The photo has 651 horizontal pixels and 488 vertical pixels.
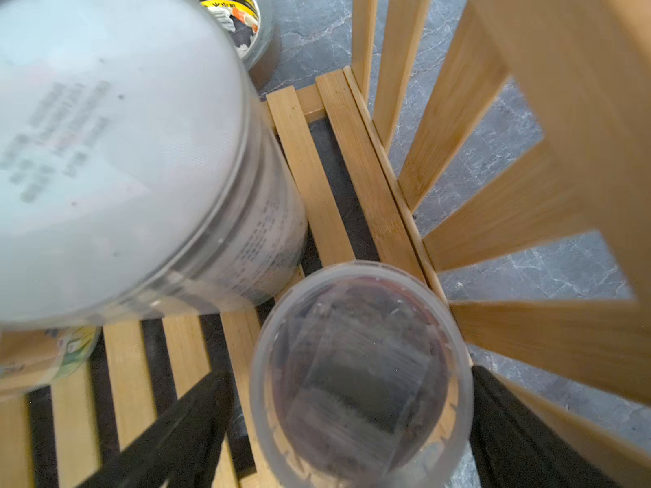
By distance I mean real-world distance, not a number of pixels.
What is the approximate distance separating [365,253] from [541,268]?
0.116 metres

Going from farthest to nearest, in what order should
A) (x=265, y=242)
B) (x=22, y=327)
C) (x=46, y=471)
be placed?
(x=46, y=471) > (x=265, y=242) > (x=22, y=327)

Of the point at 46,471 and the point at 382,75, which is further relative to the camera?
the point at 46,471

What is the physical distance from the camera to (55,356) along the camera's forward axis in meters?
0.151

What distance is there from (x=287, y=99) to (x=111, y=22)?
11.8 cm

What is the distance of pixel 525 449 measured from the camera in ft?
0.200

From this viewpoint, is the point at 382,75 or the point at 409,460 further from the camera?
the point at 382,75

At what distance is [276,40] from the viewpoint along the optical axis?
210 millimetres

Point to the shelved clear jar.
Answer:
(362, 371)

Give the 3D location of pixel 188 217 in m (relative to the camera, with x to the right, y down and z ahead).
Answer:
(-0.033, -0.006, 0.068)

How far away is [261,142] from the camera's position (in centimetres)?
8.3

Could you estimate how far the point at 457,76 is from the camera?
0.275 feet

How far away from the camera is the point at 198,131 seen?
2.79 inches

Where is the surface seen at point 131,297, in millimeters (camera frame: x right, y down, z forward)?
(-47, 12, 70)

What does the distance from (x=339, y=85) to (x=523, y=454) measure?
7.67 inches

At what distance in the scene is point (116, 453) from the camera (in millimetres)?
161

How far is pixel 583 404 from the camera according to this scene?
0.152 m

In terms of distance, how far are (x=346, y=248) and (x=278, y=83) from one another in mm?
136
